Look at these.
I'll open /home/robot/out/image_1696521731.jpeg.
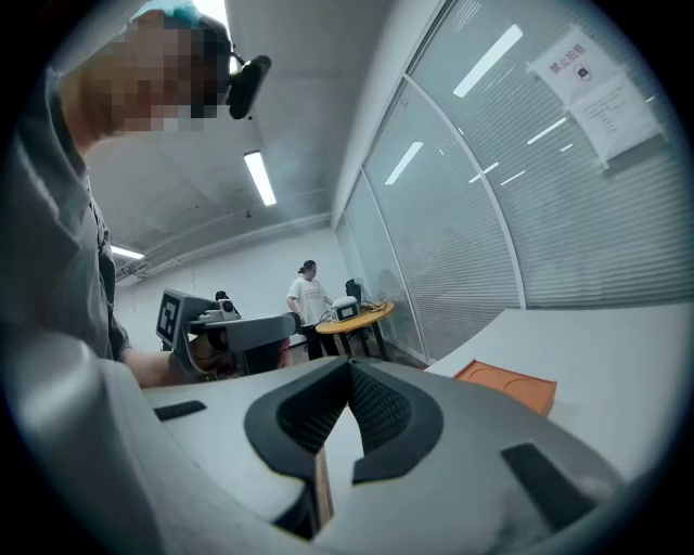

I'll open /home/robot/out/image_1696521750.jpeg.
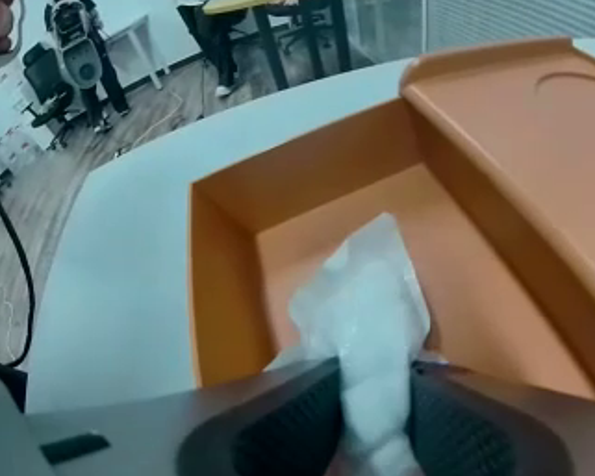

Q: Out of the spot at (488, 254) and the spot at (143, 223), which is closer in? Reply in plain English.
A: In this photo, of the spot at (488, 254) and the spot at (143, 223), the one closer to the camera is the spot at (488, 254).
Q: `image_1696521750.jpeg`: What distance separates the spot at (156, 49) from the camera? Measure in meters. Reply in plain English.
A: Along the camera's viewing axis, the spot at (156, 49) is 2.96 m out.
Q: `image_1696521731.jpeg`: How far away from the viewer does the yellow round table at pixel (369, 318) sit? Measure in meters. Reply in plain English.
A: The distance between the lens and the yellow round table at pixel (369, 318) is 1.63 m.
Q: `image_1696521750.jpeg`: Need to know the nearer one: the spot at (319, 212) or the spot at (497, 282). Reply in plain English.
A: Of the spot at (319, 212) and the spot at (497, 282), nearest the camera position is the spot at (497, 282).
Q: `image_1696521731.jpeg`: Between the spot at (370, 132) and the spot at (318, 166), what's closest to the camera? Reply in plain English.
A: In the depth comparison of the spot at (370, 132) and the spot at (318, 166), the closer one is the spot at (370, 132).
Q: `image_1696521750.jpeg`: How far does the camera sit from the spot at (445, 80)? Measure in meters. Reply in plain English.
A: Relative to the camera, the spot at (445, 80) sits at a depth of 0.12 m.
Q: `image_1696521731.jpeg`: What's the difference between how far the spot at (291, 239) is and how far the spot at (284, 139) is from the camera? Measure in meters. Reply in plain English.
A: The difference in camera distance, the spot at (291, 239) minus the spot at (284, 139), is 1.72 m.
